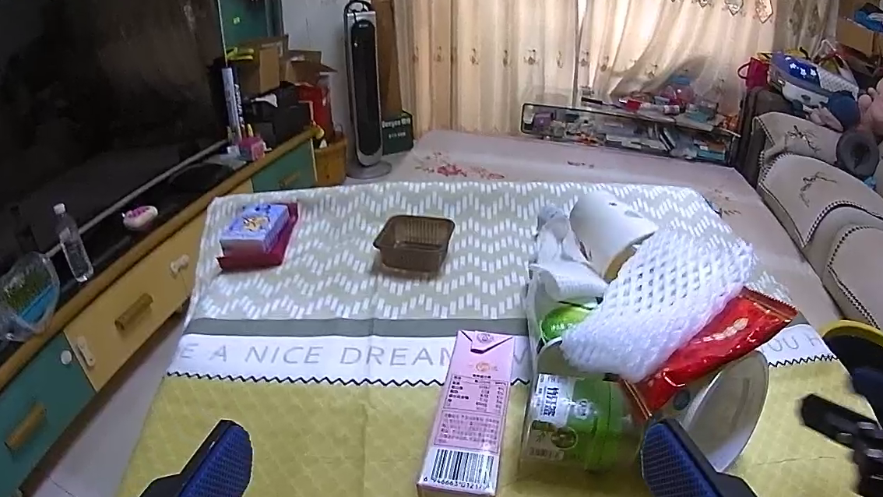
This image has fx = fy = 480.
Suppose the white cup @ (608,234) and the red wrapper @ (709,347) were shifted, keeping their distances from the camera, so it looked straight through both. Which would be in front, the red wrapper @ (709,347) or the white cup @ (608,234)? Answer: the red wrapper
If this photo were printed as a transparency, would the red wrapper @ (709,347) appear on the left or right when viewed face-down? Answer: left
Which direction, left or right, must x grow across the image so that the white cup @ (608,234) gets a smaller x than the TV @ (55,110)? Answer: left
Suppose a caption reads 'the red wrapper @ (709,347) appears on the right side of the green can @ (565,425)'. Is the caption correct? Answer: yes
